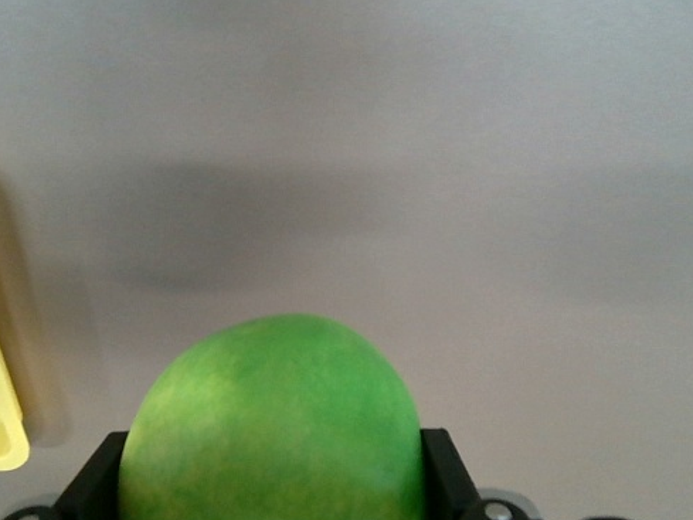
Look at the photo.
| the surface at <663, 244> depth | 31.4 centimetres |
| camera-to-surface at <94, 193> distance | 33.0 centimetres |
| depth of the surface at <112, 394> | 41.8 centimetres |
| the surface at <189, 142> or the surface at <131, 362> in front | the surface at <189, 142> |
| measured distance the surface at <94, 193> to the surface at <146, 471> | 25.3 centimetres |
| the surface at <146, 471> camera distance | 12.1 centimetres |
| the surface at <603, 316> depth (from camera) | 34.2 centimetres |
